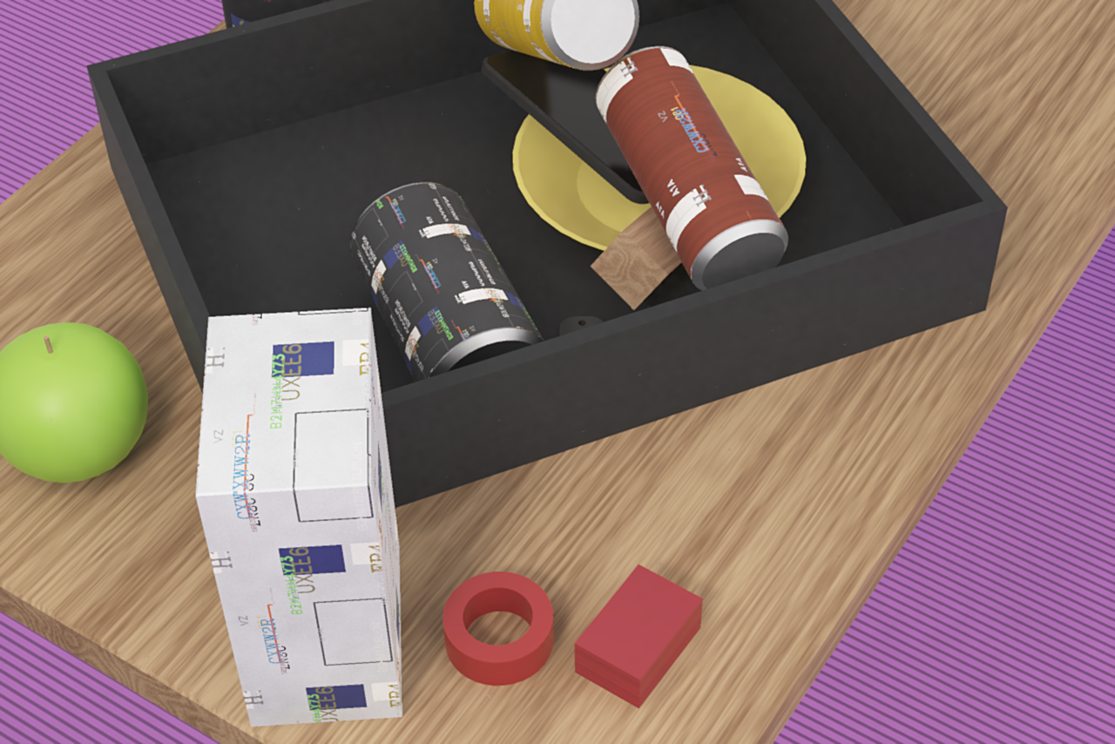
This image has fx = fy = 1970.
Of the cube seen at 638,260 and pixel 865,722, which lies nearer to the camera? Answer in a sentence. The cube seen at 638,260 is in front.
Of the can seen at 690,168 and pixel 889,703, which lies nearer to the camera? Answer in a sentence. The can seen at 690,168 is in front.
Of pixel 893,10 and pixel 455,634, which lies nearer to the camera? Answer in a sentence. Pixel 455,634 is in front.
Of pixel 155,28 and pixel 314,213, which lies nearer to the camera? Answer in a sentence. Pixel 314,213 is in front.
